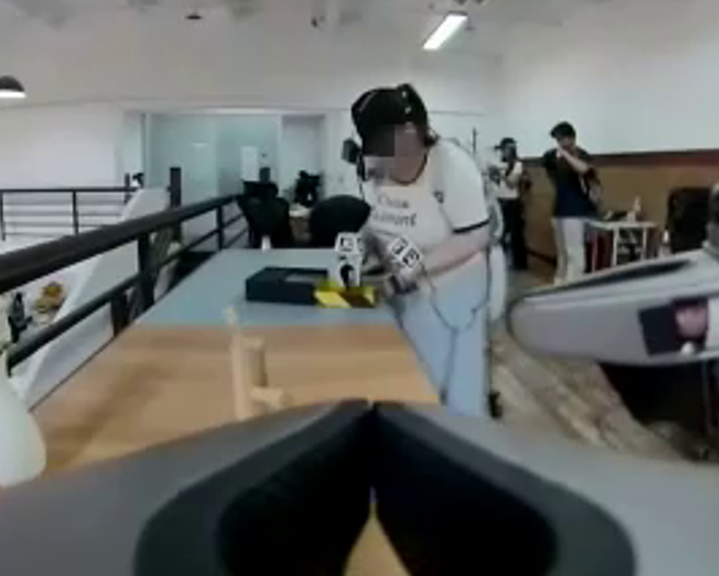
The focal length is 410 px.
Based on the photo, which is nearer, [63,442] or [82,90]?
[63,442]

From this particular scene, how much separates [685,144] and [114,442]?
13.417 feet

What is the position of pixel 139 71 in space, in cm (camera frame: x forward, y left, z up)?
(485.0, 320.8, 296.9)

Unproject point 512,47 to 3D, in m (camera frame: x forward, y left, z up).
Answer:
(5.042, -2.275, 3.444)

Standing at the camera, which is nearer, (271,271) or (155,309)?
(155,309)

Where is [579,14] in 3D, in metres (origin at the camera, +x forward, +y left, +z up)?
(3.591, -2.549, 2.990)

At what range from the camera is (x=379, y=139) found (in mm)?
1252

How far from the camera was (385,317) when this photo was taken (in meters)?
1.305

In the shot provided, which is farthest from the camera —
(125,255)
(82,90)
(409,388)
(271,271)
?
(82,90)

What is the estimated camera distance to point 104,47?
465.7cm

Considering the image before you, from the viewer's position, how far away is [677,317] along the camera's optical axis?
13.5 centimetres

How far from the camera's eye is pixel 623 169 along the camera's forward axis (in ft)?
11.740

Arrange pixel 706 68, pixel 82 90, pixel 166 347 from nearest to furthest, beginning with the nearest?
pixel 166 347, pixel 706 68, pixel 82 90

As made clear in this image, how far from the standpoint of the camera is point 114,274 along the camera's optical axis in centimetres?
383.6

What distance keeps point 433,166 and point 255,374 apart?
1.219m

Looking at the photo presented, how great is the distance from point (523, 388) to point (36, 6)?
7.222 metres

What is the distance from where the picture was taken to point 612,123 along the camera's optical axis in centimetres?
356.5

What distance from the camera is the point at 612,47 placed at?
129.36 inches

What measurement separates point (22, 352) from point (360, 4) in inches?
217.97

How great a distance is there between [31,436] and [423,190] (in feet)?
4.055

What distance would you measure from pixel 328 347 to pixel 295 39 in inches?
214.13

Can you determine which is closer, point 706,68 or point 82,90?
point 706,68

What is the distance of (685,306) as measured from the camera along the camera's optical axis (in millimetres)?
132
